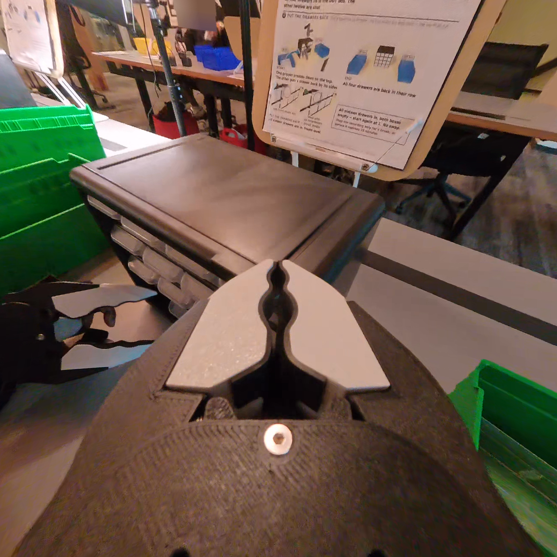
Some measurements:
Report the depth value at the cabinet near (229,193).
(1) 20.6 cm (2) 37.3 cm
1
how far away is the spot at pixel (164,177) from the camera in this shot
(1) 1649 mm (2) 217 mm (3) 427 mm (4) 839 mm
2
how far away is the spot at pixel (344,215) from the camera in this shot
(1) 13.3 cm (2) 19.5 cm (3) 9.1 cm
2
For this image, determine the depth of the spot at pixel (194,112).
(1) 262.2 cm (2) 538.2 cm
1
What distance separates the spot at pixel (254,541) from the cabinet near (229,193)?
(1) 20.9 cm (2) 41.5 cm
1
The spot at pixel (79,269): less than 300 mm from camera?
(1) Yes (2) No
2
